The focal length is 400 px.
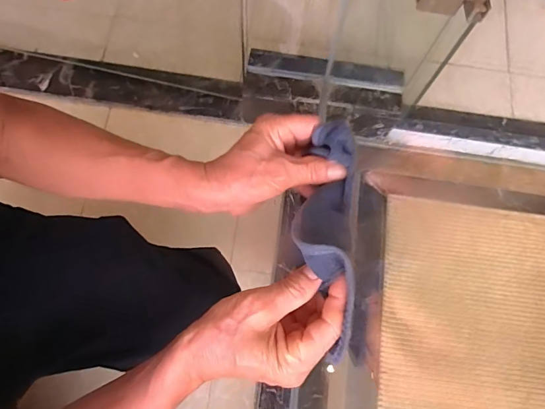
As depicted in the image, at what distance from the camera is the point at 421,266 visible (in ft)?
2.273

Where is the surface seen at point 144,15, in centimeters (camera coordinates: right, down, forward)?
(-25.2, -37.1, 79.0)

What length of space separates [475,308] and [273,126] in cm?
53.9

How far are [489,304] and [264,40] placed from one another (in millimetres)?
635

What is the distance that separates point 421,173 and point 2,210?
65.6 cm

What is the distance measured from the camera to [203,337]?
0.885 ft

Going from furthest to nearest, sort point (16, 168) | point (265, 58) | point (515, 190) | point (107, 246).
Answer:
point (515, 190), point (265, 58), point (107, 246), point (16, 168)

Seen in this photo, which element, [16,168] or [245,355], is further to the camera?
[16,168]

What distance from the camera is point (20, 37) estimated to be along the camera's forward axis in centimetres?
75.6

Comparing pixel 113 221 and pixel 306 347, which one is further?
pixel 113 221

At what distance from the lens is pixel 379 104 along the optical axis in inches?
25.81

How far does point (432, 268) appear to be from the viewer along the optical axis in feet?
2.268

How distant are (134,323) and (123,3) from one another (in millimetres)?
662

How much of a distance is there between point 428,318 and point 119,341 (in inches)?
19.07

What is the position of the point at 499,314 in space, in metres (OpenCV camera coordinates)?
(0.376, 0.183, 0.668)

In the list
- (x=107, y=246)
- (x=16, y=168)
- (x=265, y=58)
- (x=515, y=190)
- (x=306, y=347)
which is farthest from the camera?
(x=515, y=190)

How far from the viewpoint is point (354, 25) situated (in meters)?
0.788

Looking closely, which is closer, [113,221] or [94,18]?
[113,221]

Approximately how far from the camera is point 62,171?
33.2 centimetres

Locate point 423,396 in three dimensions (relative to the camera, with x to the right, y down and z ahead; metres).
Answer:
(0.240, 0.304, 0.638)

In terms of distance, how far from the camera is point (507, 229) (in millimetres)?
712

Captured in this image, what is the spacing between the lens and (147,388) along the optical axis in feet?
0.913

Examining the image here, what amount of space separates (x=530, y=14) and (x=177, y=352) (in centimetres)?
92.0
